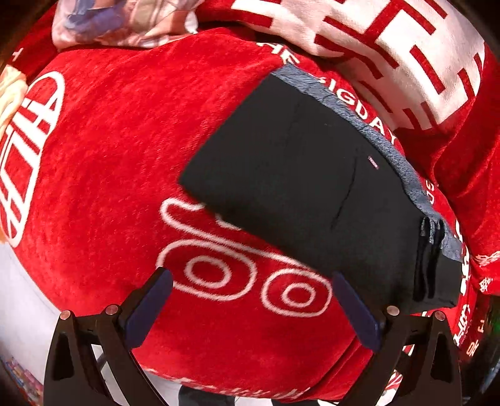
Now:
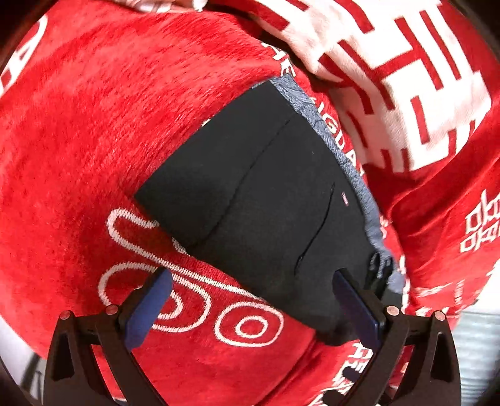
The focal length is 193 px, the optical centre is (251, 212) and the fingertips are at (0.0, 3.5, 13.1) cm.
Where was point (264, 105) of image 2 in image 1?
[273, 95]
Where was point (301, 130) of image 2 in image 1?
[313, 108]
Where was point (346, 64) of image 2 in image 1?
[338, 38]
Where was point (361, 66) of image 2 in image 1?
[351, 34]
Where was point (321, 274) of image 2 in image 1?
[364, 236]
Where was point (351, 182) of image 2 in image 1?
[375, 145]
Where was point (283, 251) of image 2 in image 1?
[315, 216]
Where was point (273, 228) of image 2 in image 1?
[299, 195]
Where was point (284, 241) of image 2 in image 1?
[313, 207]
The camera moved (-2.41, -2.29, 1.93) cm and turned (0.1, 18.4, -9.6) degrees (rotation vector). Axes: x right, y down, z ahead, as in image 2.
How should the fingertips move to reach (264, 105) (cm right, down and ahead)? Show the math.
In image 1: (273, 95)
Lens distortion: too large to triangulate
Depth by eye ≈ 13.8 cm
Right of the camera ≈ 1.0 cm
Down from the camera ≈ -8.7 cm
Offset = (right, down, depth) - fingertips = (1.0, -8.7, 13.8) - (0.0, 3.5, 13.1) = (1.0, -12.2, 0.7) cm
Between the fingers? no
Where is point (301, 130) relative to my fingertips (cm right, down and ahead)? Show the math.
In image 1: (313, 108)
Lens distortion: too large to triangulate
Depth by eye ≈ 15.8 cm
Right of the camera ≈ 4.5 cm
Down from the camera ≈ -7.4 cm
Offset = (right, down, depth) - fingertips = (4.5, -7.4, 15.8) - (0.0, 3.5, 13.1) = (4.5, -10.9, 2.7) cm
Between the fingers? no
